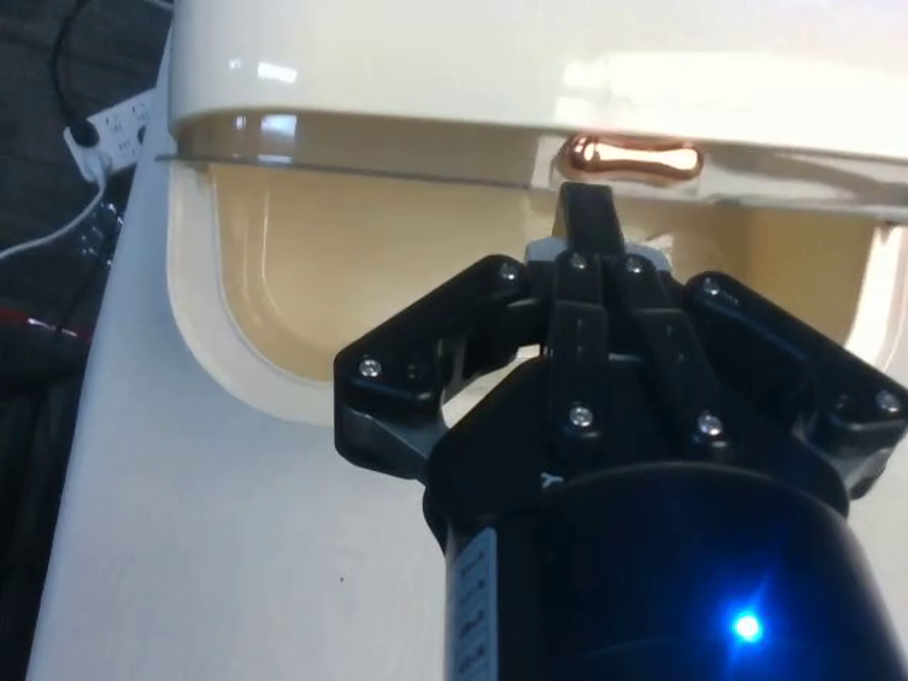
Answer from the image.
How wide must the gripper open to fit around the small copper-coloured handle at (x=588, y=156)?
1.3 cm
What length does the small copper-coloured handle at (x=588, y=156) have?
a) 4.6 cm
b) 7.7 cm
a) 4.6 cm
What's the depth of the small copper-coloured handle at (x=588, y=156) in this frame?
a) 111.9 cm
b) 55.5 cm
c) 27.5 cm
c) 27.5 cm
